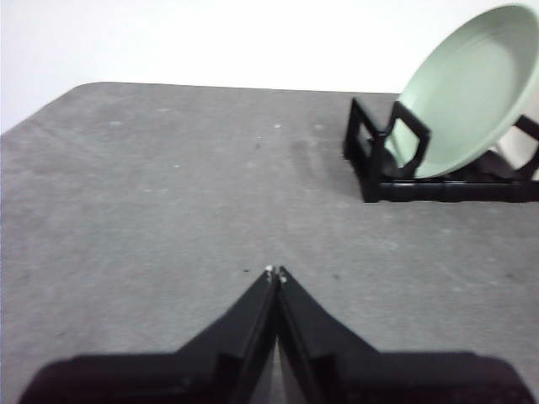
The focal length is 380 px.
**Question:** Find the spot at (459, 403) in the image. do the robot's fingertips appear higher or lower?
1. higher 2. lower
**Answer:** 1

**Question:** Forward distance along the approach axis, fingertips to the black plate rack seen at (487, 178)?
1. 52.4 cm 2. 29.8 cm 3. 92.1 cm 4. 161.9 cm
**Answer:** 2

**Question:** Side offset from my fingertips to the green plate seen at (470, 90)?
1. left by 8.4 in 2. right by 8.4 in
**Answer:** 2

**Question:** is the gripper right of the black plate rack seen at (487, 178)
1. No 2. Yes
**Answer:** 1

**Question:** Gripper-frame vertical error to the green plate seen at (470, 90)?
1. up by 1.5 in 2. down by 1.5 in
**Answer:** 1

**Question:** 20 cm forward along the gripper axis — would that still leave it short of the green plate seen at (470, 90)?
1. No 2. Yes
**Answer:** 2

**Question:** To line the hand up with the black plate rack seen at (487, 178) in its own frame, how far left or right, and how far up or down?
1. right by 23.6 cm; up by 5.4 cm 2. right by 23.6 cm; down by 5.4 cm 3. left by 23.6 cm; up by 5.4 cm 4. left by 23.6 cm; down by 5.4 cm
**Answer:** 2

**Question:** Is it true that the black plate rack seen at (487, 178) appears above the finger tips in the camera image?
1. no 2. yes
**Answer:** 2

